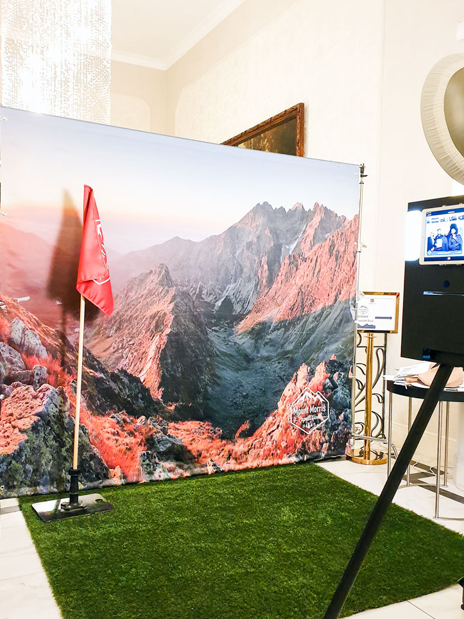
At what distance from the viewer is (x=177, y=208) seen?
11.0 ft

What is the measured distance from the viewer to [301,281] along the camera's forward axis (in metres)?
3.72

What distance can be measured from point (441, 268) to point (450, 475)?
244 cm

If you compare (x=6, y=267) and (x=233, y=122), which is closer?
(x=6, y=267)

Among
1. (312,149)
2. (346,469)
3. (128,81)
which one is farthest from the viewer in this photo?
(128,81)

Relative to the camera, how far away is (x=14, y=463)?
2983mm

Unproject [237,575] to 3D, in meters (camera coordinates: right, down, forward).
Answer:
(0.02, 0.99, 2.19)

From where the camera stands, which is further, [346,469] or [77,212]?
[346,469]

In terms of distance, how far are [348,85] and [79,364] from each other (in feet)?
9.82

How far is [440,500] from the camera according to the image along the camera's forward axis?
122 inches

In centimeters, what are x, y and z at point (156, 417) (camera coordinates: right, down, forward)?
(-42, 60, 330)

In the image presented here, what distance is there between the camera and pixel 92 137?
122 inches

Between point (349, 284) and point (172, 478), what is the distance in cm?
167

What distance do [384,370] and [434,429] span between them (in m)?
0.54

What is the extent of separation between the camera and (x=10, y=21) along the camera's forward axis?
18.8 feet

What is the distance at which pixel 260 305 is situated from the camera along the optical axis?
11.8 ft

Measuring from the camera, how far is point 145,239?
328 centimetres

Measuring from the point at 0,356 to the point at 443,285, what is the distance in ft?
7.23

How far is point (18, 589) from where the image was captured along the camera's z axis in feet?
6.98

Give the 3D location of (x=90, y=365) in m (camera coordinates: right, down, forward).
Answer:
(-0.75, 0.30, 3.15)

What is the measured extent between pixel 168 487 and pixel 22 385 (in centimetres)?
96

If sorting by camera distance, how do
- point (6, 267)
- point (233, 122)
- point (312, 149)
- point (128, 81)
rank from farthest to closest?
point (128, 81) > point (233, 122) > point (312, 149) > point (6, 267)

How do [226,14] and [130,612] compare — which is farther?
[226,14]
